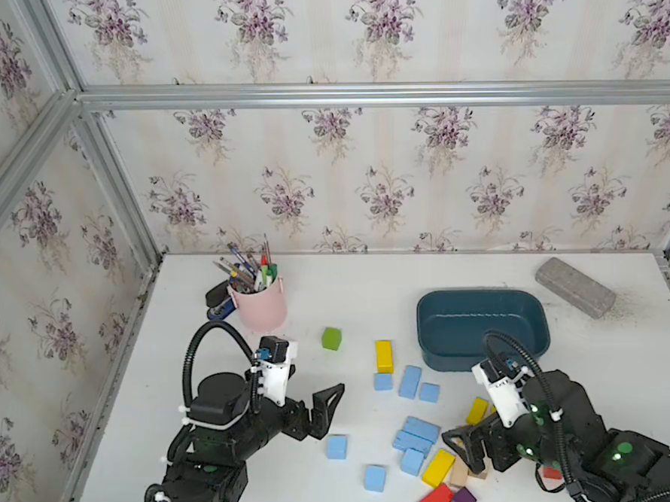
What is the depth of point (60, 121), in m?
0.876
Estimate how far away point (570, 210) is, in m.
1.199
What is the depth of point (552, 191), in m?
1.161
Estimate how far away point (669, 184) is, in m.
1.142
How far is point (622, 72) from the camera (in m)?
0.974
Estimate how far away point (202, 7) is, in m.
0.870
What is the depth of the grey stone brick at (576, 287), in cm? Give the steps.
Opposite edges: (541, 266), (612, 308)
Real span ≈ 16.5 cm
Span in pixels = √((612 − 541)² + (308 − 266)²) = 82 px
Focal length ≈ 550 px
Depth = focal length × real span / span in pixels = 550 × 16.5 / 82 = 110.7 cm
